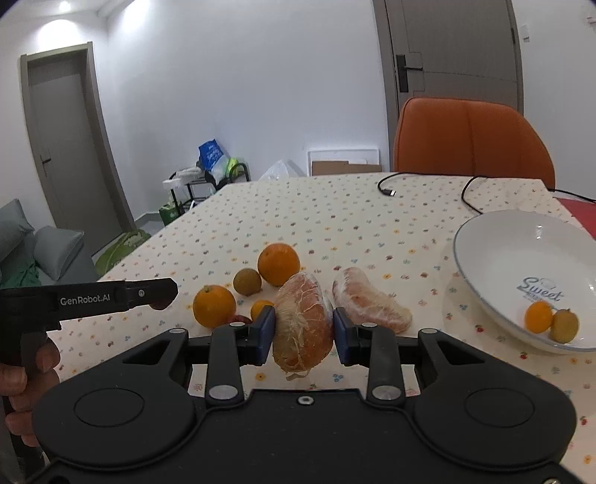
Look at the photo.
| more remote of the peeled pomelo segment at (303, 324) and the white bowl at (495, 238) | the white bowl |
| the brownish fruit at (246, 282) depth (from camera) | 26 cm |
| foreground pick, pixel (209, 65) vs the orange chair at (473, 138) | the orange chair at (473, 138) |
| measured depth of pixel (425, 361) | 7 cm |
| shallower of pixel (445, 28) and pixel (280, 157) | pixel (445, 28) |
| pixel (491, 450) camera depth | 3 cm |
